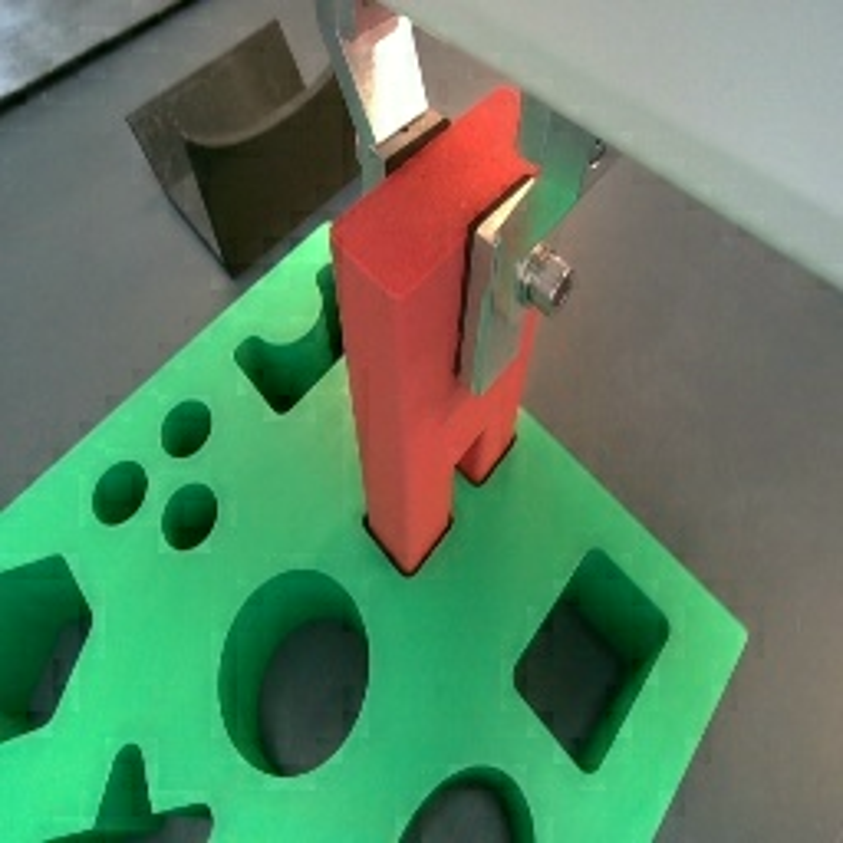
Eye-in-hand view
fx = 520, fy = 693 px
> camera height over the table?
roughly 23.5 centimetres
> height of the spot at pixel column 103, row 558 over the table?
roughly 4.8 centimetres
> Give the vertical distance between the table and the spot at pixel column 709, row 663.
roughly 4.9 centimetres
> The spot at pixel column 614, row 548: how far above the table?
roughly 4.9 centimetres
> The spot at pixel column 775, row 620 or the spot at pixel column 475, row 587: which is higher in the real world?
the spot at pixel column 475, row 587
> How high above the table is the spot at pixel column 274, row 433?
roughly 4.8 centimetres
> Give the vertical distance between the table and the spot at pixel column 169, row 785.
roughly 4.9 centimetres
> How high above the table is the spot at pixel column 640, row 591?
roughly 4.8 centimetres
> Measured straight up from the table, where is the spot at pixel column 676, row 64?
roughly 19.8 centimetres
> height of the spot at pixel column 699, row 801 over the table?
roughly 0.0 centimetres
